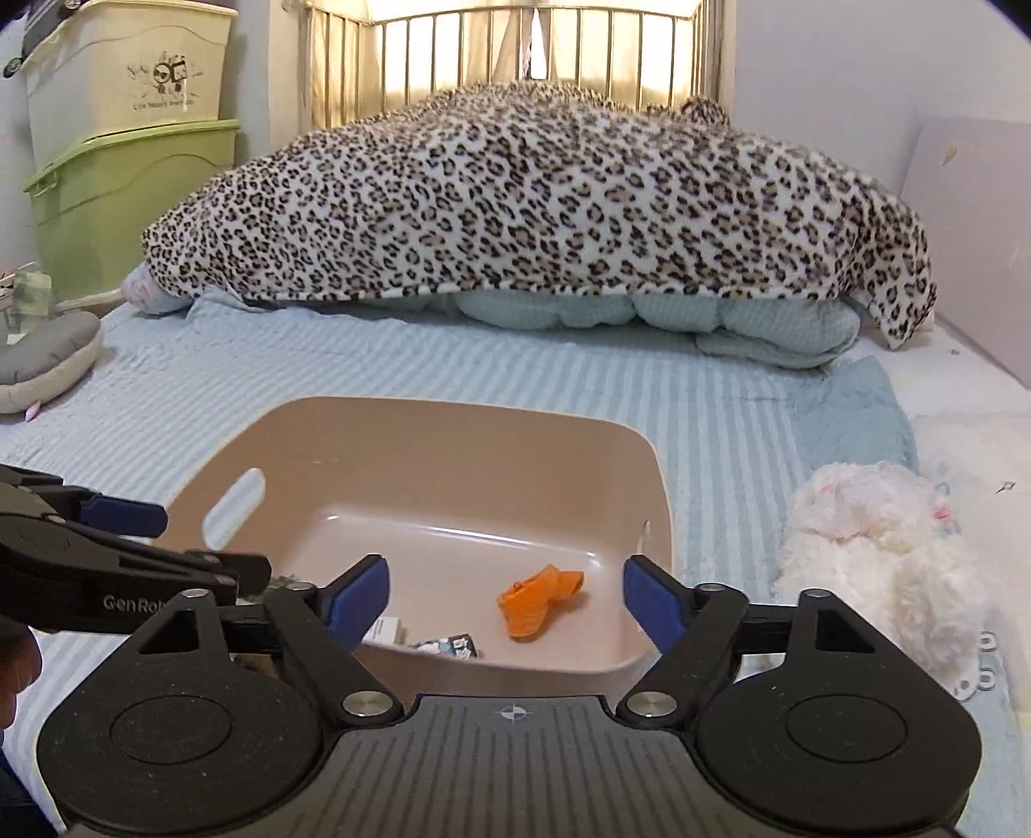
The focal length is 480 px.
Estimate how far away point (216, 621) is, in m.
0.071
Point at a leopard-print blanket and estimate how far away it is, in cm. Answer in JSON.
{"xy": [535, 200], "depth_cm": 63.1}
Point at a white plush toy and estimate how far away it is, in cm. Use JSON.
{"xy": [883, 535], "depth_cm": 25.3}
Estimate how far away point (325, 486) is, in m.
0.405
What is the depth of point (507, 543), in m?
0.390
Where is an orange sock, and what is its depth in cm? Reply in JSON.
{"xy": [542, 600], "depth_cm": 31.4}
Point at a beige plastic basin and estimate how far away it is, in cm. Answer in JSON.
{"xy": [413, 426], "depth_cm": 36.5}
